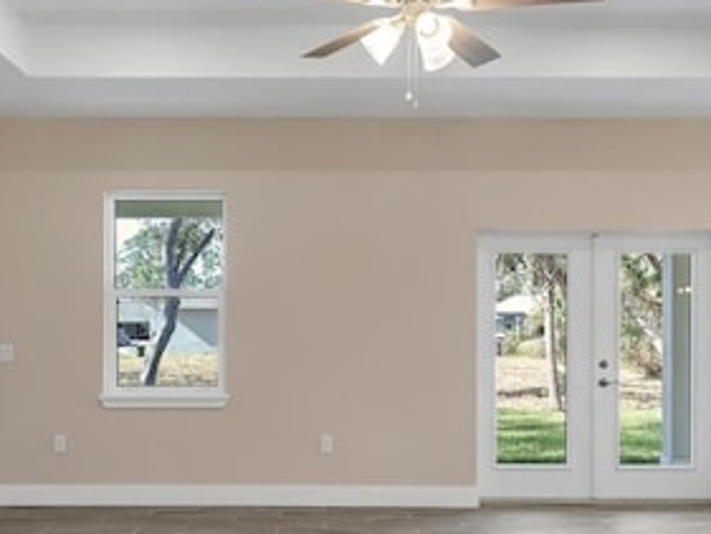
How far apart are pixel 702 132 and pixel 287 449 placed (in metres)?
3.68

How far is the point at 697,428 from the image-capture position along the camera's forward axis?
6136mm

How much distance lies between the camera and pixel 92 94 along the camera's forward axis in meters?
5.34

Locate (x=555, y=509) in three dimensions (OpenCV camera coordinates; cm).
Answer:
(138, 169, 575)

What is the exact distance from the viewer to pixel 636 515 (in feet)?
18.5

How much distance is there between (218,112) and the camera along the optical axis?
5831mm

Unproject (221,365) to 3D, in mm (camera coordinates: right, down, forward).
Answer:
(-967, 713, 5931)

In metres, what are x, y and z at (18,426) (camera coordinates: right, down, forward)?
(-2.39, 1.14, 5.78)

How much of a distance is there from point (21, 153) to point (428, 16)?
3.75 meters

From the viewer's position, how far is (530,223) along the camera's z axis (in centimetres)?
602

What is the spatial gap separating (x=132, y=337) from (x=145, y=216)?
893 millimetres

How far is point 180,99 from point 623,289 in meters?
3.39

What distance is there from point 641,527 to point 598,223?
2091 millimetres

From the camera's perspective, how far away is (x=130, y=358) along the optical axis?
603 centimetres

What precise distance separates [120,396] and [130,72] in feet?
7.42

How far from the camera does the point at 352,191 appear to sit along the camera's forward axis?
235 inches

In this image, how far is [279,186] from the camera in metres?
5.97

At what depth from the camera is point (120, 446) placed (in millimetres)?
5801
